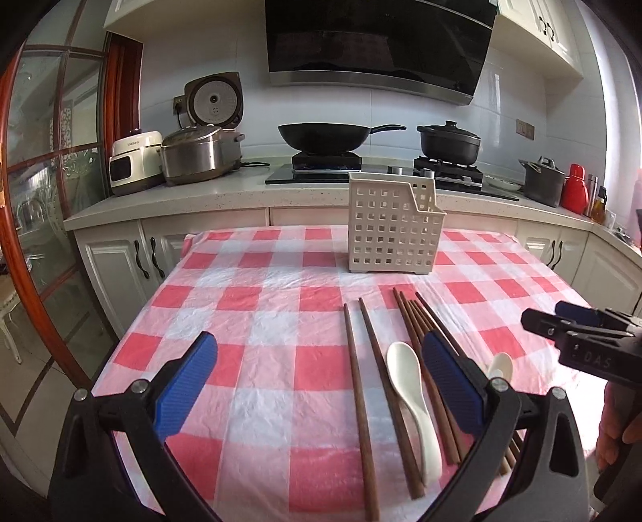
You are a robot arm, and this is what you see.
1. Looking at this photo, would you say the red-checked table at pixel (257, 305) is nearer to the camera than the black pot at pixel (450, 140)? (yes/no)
yes
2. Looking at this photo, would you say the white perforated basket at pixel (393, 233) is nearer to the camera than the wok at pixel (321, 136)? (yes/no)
yes
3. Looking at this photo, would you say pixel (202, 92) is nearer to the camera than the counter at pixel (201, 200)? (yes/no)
no
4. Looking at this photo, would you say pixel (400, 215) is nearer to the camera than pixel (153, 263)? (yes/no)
yes
